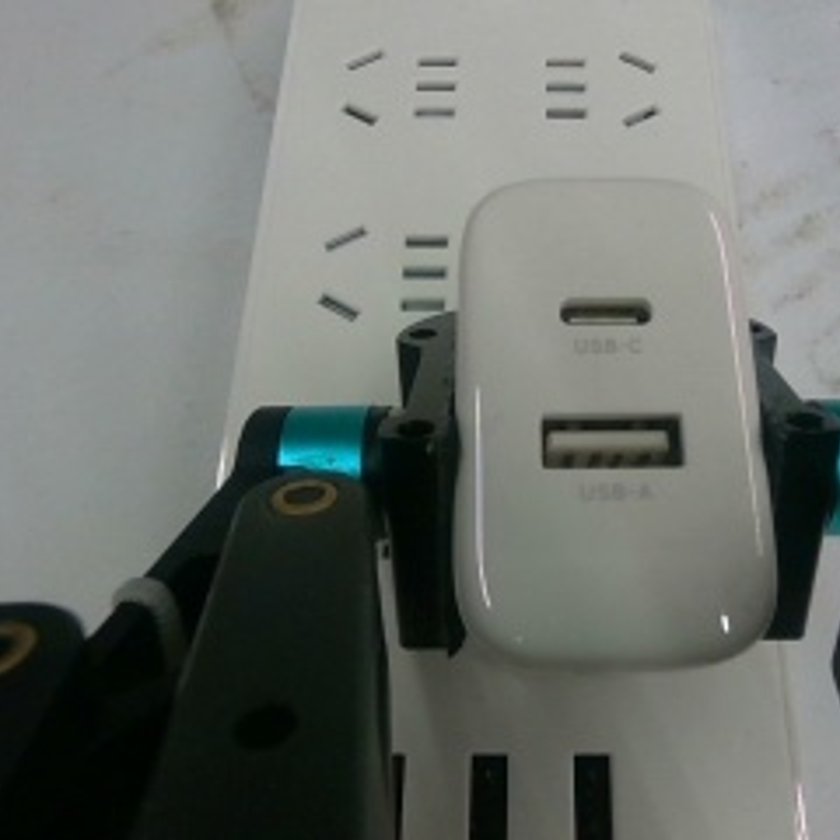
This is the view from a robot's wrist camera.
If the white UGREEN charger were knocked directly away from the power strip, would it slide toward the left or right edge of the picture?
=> Right
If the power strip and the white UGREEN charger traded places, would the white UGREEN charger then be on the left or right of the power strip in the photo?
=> Left
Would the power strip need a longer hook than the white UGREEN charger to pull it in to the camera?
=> Yes
